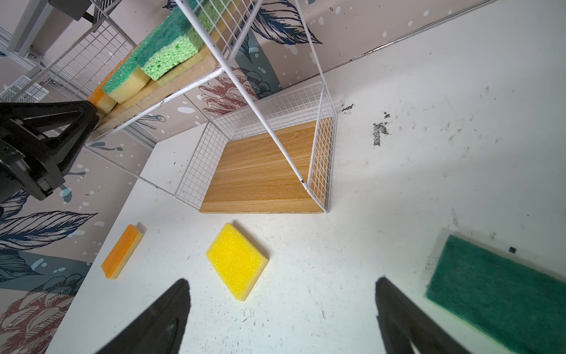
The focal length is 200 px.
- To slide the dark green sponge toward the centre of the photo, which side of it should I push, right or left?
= right
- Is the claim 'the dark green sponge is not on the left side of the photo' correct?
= yes
